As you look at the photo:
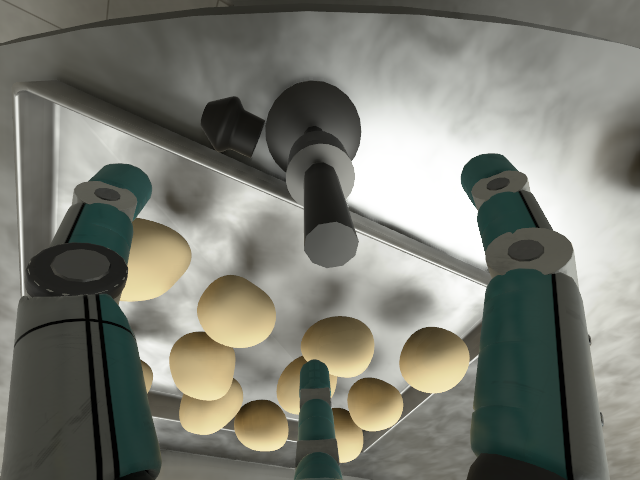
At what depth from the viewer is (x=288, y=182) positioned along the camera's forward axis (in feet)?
0.58

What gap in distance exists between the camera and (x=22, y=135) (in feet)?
0.81

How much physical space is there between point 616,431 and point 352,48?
1084 mm

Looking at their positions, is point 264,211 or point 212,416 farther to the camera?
point 212,416

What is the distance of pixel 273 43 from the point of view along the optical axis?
0.26m

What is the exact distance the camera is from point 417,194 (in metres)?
0.34

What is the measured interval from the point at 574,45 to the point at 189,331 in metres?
0.58

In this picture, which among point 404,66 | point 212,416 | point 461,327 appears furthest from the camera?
point 461,327

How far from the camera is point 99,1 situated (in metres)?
0.87

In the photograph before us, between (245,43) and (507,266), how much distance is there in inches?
11.25

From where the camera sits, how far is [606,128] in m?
0.31

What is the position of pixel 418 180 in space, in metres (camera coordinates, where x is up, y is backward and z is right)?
(0.070, -0.332, 0.117)

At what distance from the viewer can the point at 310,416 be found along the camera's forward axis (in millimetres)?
136

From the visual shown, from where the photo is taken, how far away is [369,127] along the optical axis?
0.977 ft

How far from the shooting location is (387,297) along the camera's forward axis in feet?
1.38

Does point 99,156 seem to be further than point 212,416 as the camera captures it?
No

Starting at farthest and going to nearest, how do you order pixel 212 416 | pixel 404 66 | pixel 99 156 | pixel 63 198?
pixel 212 416, pixel 63 198, pixel 99 156, pixel 404 66

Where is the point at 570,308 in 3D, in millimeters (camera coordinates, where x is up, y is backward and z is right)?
(-13, -55, 49)

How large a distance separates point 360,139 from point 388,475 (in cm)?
92.2

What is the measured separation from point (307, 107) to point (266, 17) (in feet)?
0.26

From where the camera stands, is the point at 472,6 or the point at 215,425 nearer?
the point at 215,425

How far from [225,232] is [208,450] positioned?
60.4cm

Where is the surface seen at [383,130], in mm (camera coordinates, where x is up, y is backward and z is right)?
(117, -300, 68)
